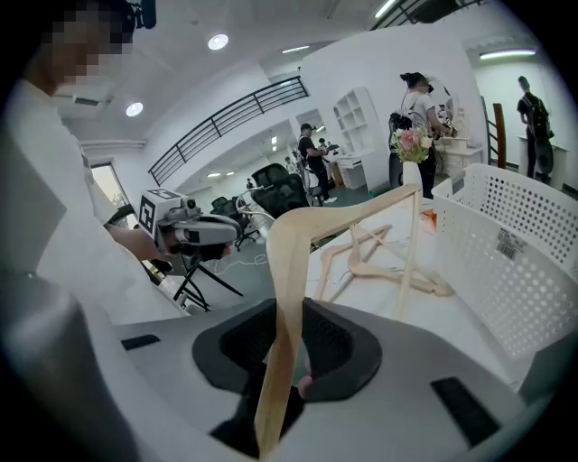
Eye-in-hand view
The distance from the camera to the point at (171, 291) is 89 cm.
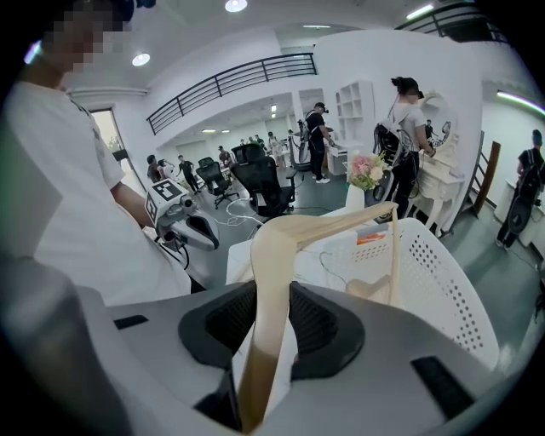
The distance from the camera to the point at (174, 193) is 24 cm.
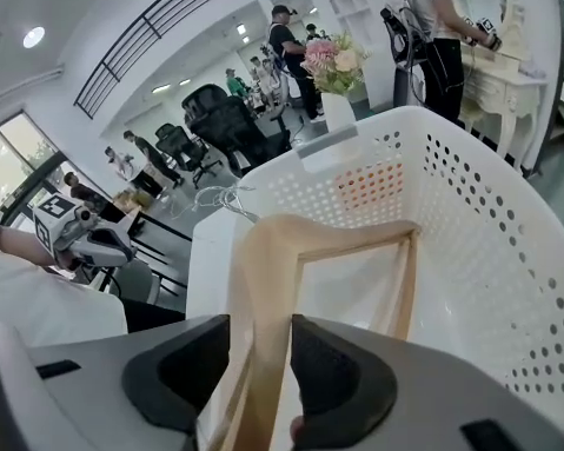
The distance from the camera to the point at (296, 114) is 291 cm.
